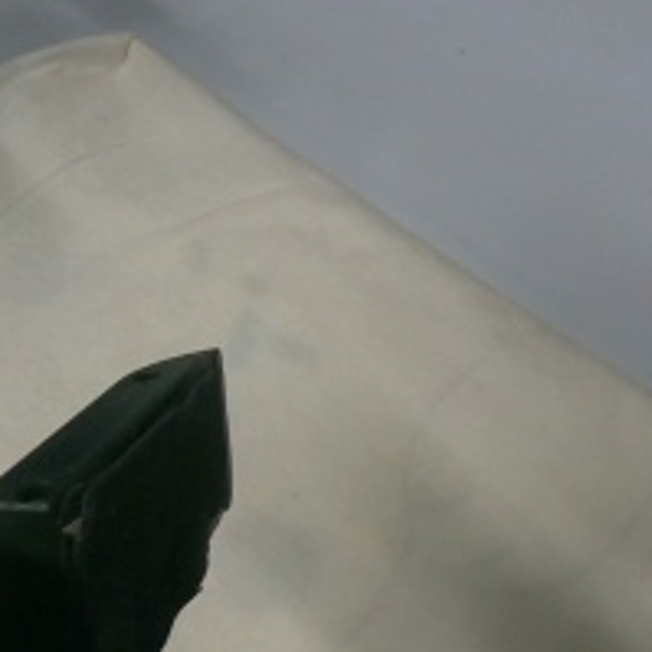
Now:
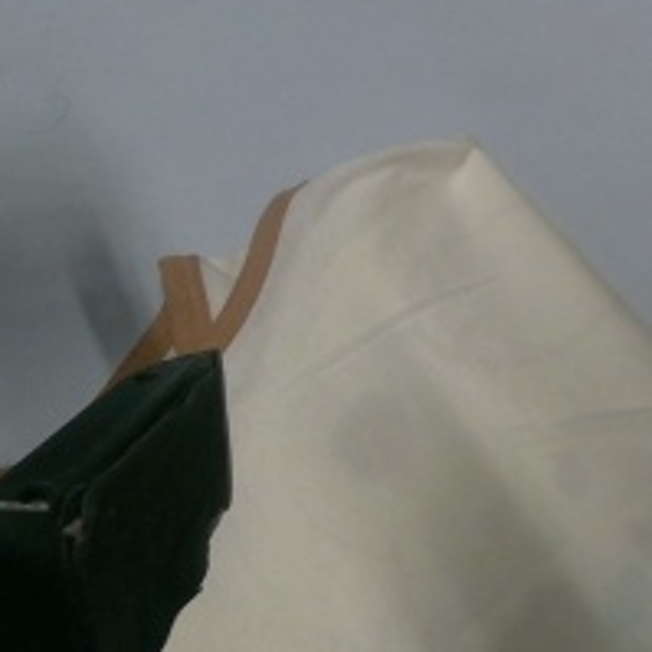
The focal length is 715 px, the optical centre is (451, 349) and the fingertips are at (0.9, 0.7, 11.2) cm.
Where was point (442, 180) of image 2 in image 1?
[108, 72]
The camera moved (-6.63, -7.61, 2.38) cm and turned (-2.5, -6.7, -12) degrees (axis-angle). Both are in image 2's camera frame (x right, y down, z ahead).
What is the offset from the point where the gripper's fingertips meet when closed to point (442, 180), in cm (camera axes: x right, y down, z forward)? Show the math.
Same point in image 1: (108, 72)
Lens distortion: small
Corrected for the turn = (108, 72) rotated by (2.5, 6.7, 12) degrees = (265, -7)
Disparity in y = -7 − 180 = -187 px
Pixels from centre = -7 − 349 = -356 px
Depth = (focal length × move down − pixels from centre × move ahead) / disparity = (715 × (-7.61) − (-356) × 2.38) / (-187) = (-5441.15 − (-847.28)) / (-187) = -4593.87 / (-187) = 24.6 cm
Right of the camera = (x − centre x) × depth / focal length = (442 − 451) × 24.6 / 715 = -0.3 cm
Down from the camera = (y − centre y) × depth / focal length = (180 − 349) × 24.6 / 715 = -5.8 cm
From the fingertips = (right, down, depth) − fingertips = (-0.3, -5.8, 24.6) − (0.9, 0.7, 11.2) = (-1.2, -6.5, 13.4) cm
Would closing now pinch that exact spot? no
